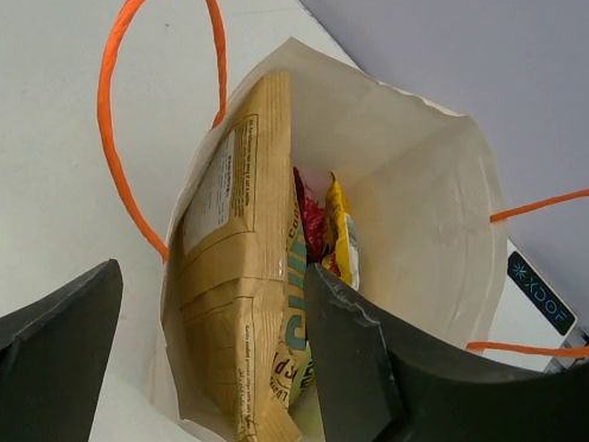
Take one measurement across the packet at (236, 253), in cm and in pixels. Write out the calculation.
Actual span ≈ 18.1 cm
Opposite edges: (236, 112), (236, 440)
Span in pixels = 440 - 112 = 328 px
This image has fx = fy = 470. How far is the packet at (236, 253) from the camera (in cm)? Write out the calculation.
Distance from the camera = focal length * actual span / span in pixels = 470 * 18.1 / 328 = 25.9 cm
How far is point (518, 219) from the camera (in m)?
0.554
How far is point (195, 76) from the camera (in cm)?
53.6
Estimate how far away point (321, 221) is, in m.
0.389
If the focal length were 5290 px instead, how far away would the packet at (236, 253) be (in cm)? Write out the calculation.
Distance from the camera = focal length * actual span / span in pixels = 5290 * 18.1 / 328 = 291.9 cm
